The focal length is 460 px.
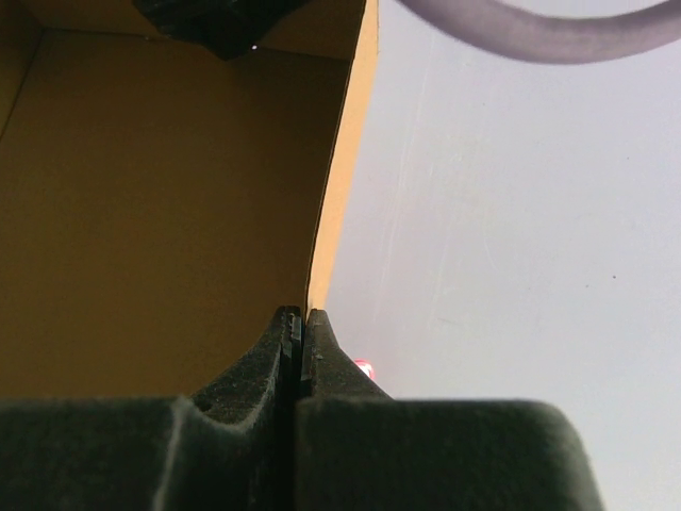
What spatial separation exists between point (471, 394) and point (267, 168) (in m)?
0.45

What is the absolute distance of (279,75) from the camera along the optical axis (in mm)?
231

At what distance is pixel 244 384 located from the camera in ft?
0.27

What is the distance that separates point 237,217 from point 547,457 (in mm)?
199

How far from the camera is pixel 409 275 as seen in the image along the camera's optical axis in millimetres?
568

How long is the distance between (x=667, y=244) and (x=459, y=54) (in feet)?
1.02

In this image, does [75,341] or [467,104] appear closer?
[75,341]

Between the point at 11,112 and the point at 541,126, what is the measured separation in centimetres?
50.0

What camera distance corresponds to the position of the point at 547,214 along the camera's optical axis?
1.751 feet

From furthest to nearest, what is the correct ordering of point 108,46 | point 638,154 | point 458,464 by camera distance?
point 638,154 > point 108,46 > point 458,464

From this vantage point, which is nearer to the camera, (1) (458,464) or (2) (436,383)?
(1) (458,464)

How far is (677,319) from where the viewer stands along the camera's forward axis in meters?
0.52

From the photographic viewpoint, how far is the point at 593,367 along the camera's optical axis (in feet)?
1.77

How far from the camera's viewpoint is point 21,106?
9.09 inches

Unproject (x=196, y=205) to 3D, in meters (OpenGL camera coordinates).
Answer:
(-0.069, 0.024, -0.219)

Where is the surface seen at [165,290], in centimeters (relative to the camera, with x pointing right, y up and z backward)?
(-8.1, -1.6, -21.0)

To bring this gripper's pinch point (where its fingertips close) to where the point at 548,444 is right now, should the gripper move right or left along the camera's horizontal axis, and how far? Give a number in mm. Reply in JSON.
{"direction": "right", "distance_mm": 26}

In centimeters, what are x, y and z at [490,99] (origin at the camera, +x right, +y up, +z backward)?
(17.1, 17.9, -53.8)

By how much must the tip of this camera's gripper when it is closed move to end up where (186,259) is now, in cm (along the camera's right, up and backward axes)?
(-6.1, 1.8, -6.5)

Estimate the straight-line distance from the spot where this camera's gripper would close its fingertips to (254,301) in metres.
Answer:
0.07

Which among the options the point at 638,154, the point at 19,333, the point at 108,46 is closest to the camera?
the point at 19,333

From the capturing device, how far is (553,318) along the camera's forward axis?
0.54 m

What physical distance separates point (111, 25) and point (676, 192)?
55.8 cm

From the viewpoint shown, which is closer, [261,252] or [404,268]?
[261,252]

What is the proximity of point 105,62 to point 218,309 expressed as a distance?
0.468ft

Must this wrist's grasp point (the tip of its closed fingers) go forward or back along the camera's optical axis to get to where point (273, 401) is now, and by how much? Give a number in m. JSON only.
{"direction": "back", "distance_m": 0.074}

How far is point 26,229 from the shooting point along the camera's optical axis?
8.49 inches
